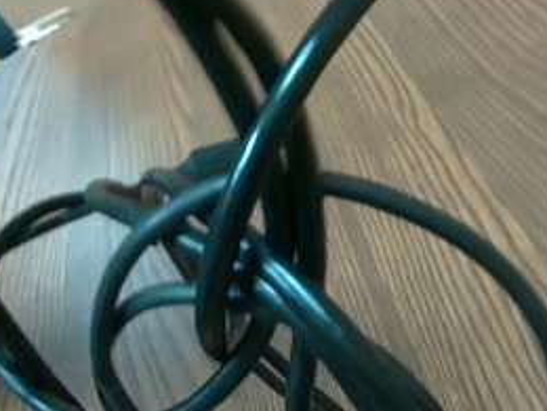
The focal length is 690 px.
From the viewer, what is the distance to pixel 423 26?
50.4 centimetres

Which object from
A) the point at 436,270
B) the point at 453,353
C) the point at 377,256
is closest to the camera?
the point at 453,353

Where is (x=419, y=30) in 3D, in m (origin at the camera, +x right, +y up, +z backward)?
(0.105, 0.125, -0.501)

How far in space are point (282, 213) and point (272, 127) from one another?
0.057 feet

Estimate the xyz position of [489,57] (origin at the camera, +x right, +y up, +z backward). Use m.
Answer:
(0.139, 0.094, -0.446)

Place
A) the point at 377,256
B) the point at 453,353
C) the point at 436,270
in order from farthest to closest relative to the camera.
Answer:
1. the point at 377,256
2. the point at 436,270
3. the point at 453,353

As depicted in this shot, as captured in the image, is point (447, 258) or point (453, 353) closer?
point (453, 353)

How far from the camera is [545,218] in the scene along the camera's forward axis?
13.44 inches

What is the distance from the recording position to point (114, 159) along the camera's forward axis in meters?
0.58

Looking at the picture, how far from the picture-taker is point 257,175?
0.360ft

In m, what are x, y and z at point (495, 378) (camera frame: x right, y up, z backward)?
(0.097, -0.076, -0.296)

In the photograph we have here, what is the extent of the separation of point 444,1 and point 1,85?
0.56 meters

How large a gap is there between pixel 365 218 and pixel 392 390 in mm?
282

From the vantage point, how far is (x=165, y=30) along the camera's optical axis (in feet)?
2.34

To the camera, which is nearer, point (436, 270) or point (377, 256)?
point (436, 270)

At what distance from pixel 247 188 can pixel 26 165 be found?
0.59m

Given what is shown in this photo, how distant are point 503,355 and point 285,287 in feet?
0.71

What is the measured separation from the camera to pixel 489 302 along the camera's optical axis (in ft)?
1.06

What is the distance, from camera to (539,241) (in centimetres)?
33.4

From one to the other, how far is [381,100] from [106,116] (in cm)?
29.0

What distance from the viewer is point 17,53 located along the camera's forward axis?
0.88m

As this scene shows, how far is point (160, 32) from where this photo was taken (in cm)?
71.3
